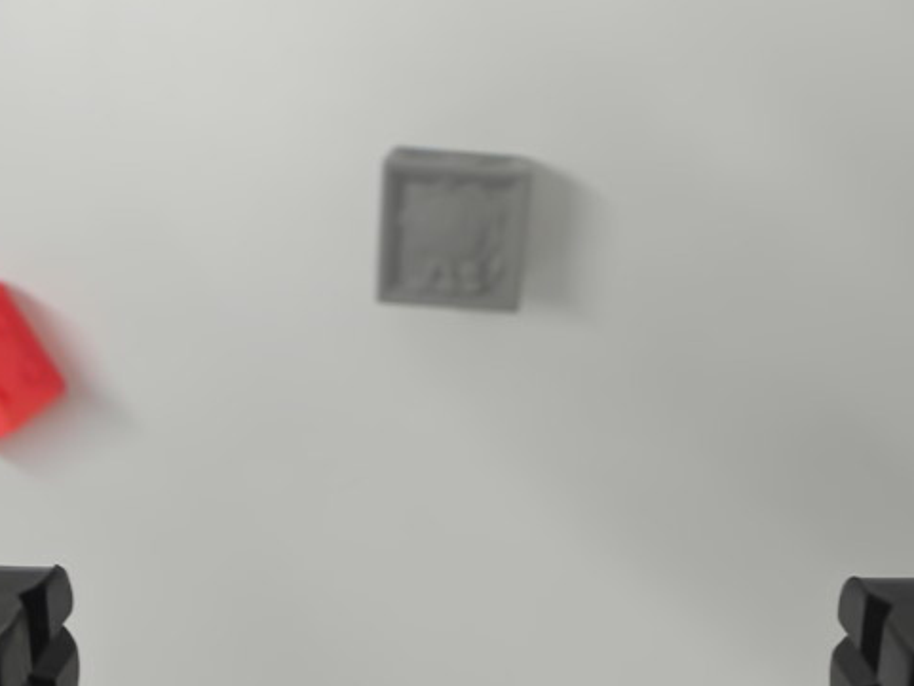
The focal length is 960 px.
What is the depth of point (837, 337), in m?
0.42
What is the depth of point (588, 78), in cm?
38.8
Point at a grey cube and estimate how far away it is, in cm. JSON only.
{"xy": [453, 238], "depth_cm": 35.5}
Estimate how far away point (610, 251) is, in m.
0.41
